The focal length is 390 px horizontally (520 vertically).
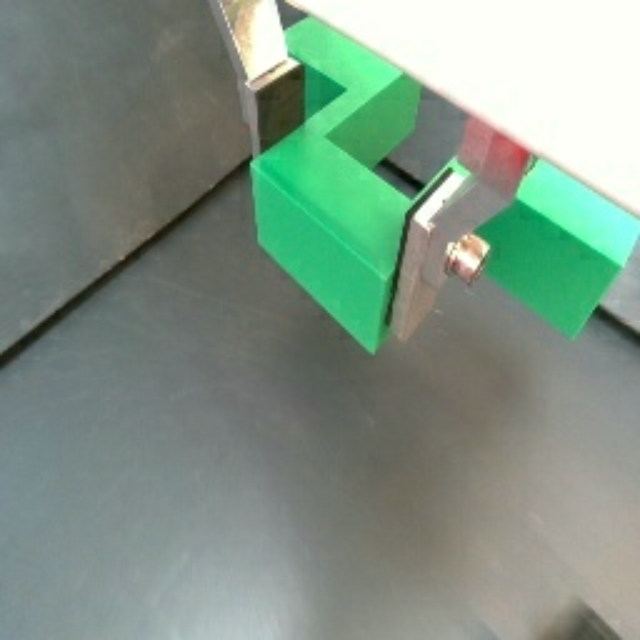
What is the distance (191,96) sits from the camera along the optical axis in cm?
27.7

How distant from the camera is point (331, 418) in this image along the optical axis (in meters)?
0.21

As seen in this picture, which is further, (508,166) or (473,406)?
(473,406)

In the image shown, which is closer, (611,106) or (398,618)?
(611,106)

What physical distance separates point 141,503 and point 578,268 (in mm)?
205

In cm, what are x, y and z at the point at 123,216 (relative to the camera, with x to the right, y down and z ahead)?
(-12.4, -5.2, 25.5)

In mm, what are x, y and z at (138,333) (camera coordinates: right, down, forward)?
(-106, 5, 239)

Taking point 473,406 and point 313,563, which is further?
point 473,406

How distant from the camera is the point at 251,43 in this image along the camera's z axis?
139 mm

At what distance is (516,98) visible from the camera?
65 mm

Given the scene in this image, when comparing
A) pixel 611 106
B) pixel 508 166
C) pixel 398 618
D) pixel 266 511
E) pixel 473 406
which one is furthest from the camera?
pixel 473 406

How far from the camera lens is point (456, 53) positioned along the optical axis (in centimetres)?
6.9

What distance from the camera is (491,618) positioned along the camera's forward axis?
0.564 feet

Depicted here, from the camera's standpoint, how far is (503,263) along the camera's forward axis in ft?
0.52

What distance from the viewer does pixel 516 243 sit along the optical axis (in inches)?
5.93

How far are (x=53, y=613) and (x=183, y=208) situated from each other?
191 mm

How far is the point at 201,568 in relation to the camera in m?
0.18

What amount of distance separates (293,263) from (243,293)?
0.336ft

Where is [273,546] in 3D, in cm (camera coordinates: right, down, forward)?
(-1.8, 7.9, 18.5)

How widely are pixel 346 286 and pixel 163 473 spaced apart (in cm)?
12.7

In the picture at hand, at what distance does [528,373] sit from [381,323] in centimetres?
13.9

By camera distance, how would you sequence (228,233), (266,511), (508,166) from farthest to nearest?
(228,233), (266,511), (508,166)

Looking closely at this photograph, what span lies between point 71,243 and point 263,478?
0.531ft
